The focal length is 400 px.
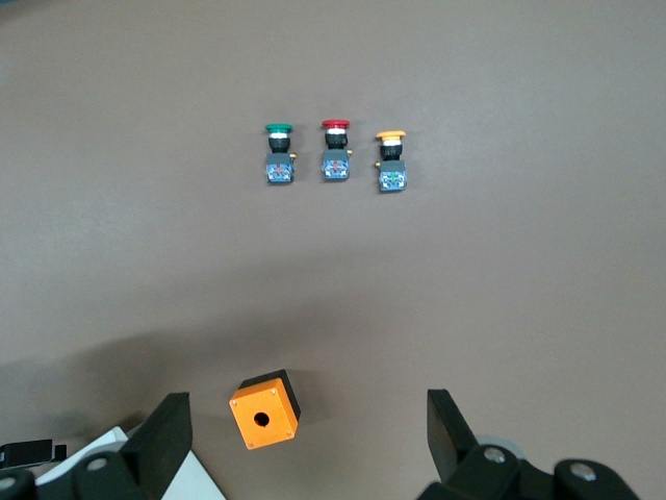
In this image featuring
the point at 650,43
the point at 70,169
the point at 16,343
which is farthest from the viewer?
the point at 16,343

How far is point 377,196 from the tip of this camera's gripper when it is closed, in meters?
0.427

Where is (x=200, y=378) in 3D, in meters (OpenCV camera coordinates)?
(-0.210, 0.197, 0.622)

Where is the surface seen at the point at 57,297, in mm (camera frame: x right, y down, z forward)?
(-433, 71, 622)

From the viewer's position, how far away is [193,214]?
58.7cm

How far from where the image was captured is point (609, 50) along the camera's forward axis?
1.675 feet

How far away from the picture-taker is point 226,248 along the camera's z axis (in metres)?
0.591

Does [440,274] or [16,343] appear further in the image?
[16,343]

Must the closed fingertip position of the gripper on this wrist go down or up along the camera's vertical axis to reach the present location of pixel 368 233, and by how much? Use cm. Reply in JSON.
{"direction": "up", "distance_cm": 8.5}

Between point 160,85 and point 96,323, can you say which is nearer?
point 160,85

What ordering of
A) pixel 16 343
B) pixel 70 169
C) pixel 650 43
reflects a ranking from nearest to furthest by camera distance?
pixel 650 43 → pixel 70 169 → pixel 16 343

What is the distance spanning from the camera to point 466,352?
1.912 ft

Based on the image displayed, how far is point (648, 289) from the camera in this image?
0.549m

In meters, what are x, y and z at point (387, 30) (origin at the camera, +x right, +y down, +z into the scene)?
(0.069, -0.292, 0.529)

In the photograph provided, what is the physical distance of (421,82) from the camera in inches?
21.08

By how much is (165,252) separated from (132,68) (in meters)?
0.265

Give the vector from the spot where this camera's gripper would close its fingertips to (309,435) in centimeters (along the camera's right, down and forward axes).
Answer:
(-2.9, 22.6, 45.8)

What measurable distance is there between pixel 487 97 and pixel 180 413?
0.536 metres

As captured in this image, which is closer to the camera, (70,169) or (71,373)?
(70,169)

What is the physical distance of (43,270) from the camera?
61.8 centimetres

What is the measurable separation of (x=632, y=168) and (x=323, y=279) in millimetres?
442

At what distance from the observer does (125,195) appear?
0.591m

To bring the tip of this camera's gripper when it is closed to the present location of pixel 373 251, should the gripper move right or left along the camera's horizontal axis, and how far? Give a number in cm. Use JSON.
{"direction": "right", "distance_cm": 6.4}

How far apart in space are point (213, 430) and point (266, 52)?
0.570 meters

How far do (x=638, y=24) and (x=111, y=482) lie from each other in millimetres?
687

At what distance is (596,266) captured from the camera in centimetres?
55.0

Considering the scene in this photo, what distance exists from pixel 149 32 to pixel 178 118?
4.78 inches
